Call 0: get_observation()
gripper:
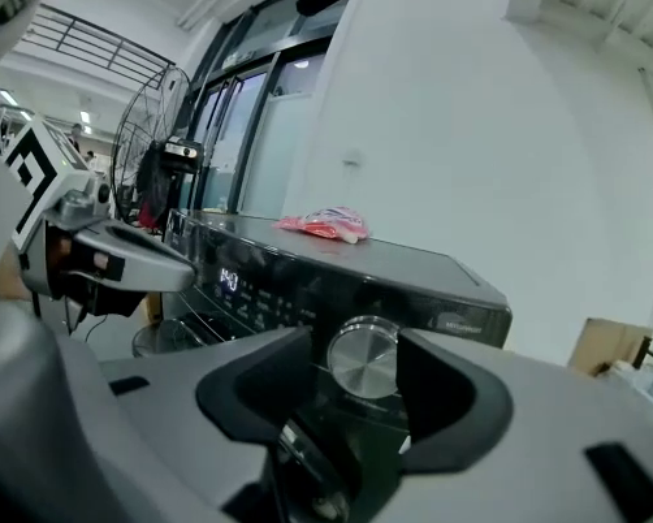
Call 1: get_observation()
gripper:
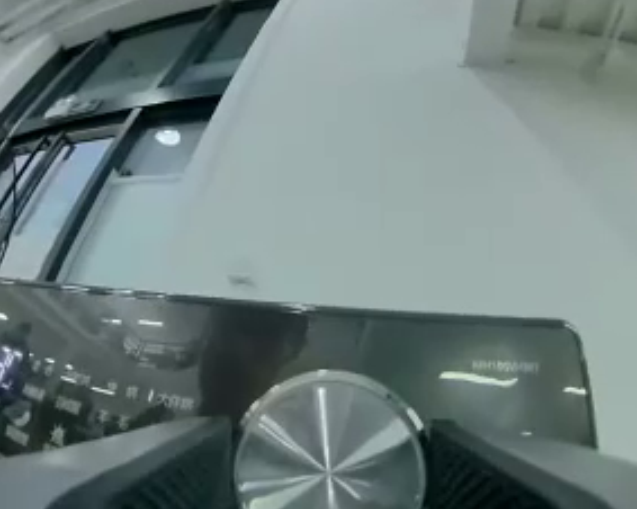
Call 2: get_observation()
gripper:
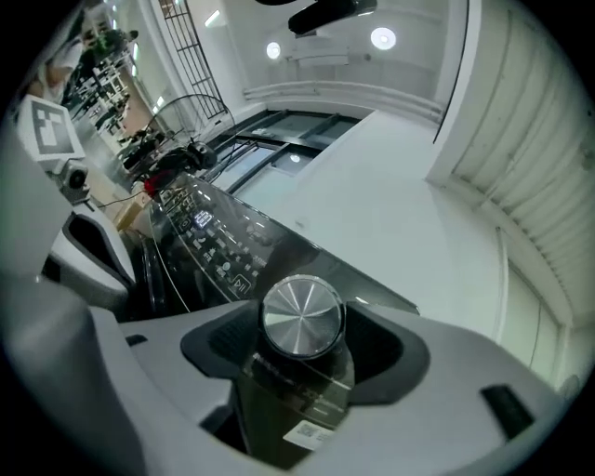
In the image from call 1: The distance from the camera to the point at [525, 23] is 141.5 cm.
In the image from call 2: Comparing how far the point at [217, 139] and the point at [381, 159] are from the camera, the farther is the point at [217, 139].
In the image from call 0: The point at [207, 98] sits 218.5 cm from the camera.
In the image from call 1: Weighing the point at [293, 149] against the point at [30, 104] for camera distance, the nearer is the point at [293, 149].
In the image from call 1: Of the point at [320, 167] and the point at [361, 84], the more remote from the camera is the point at [361, 84].
